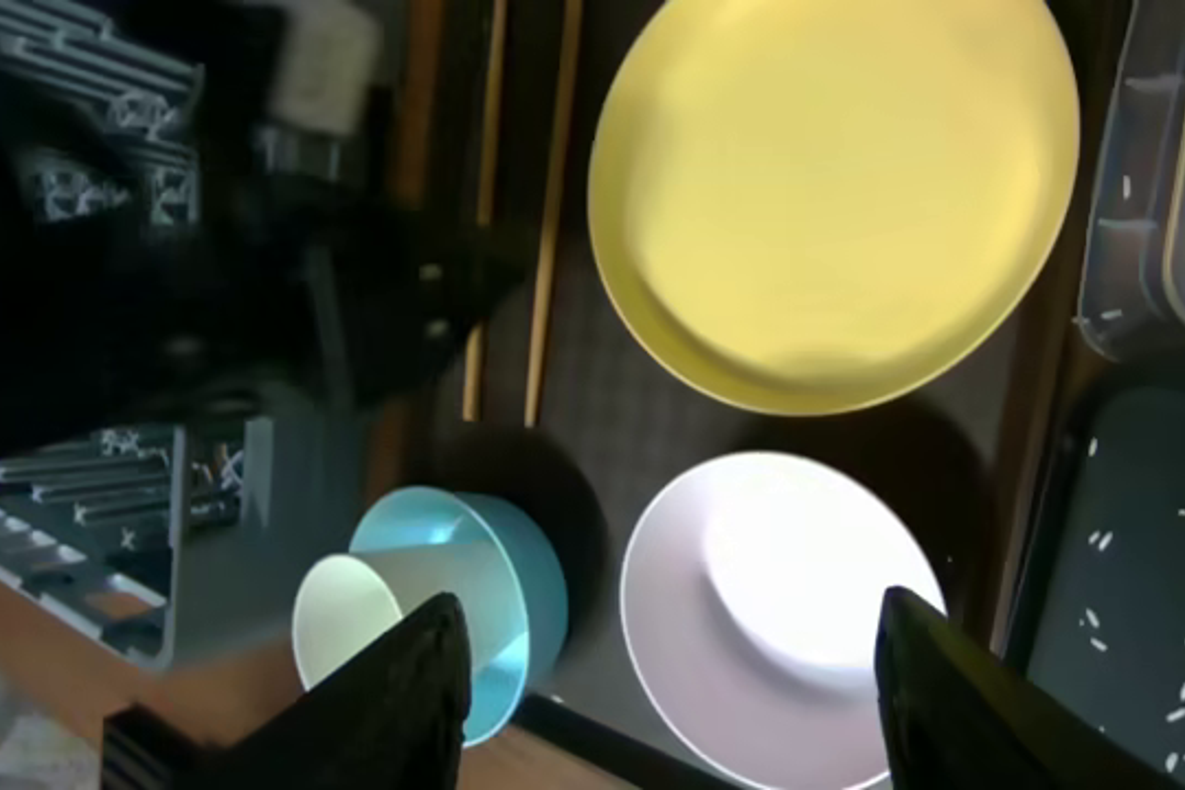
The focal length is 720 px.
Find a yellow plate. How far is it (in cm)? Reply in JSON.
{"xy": [837, 145], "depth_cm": 27.5}
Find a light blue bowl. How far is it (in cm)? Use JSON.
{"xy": [418, 516], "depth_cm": 34.2}
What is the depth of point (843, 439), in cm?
27.8
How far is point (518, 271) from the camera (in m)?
0.298
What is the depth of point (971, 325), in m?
0.245
